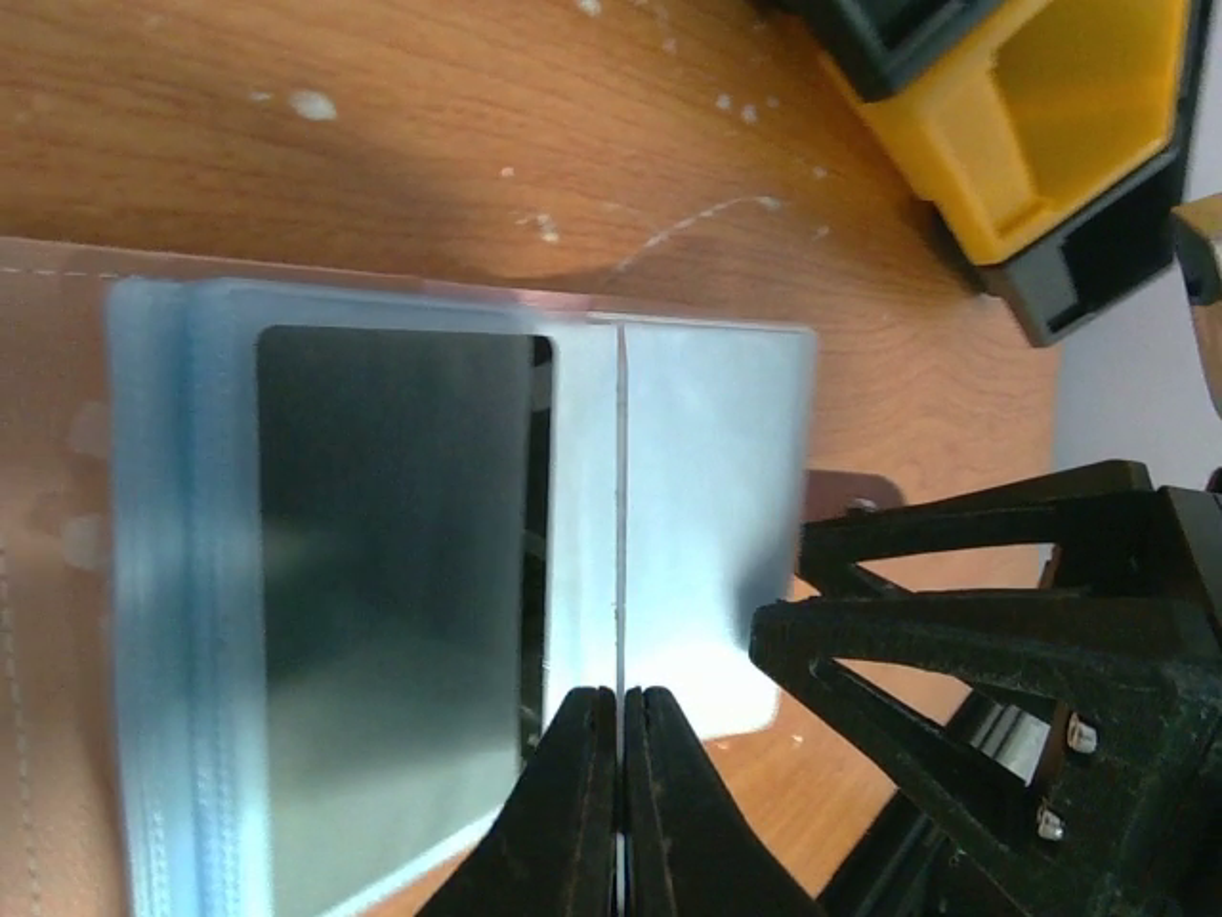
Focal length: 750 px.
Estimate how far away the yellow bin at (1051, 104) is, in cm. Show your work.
Physical span: about 9.8 cm
Opposite edges: (898, 167), (1180, 70)
Span in pixels = sqrt((1180 - 898)^2 + (167 - 70)^2) = 298 px
Depth = focal length * physical span / span in pixels = 750 * 9.8 / 298 = 24.7 cm
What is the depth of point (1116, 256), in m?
0.350
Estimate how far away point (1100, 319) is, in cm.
57.9
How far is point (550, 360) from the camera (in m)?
0.132
